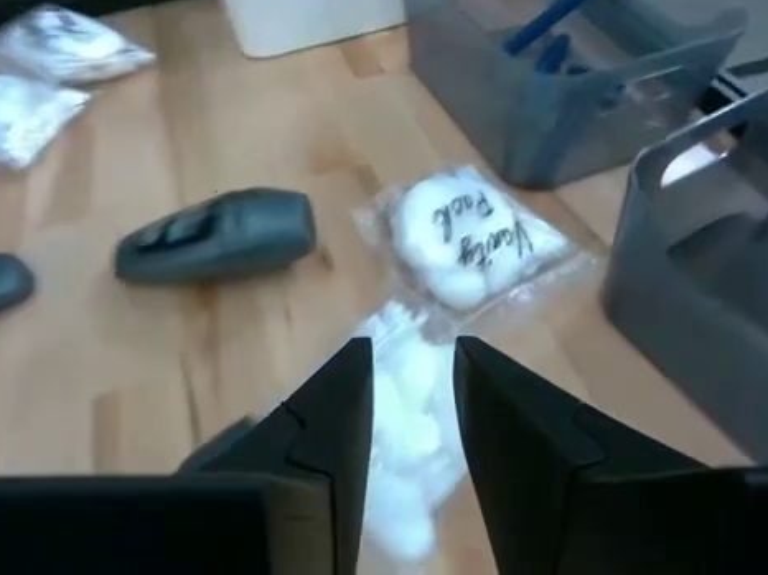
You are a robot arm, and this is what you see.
Is the white packet at pixel <7, 114> left or right of the robot hand? Answer: left
What is the depth gap between the gripper fingertips and the white packet at pixel <7, 114>, along the approach direction only? I need it in cm. Digits only. Answer: 27.9
Vertical offset of the white packet at pixel <7, 114> w.r.t. gripper axis, gripper frame. I need it in cm. Answer: up: 3.0
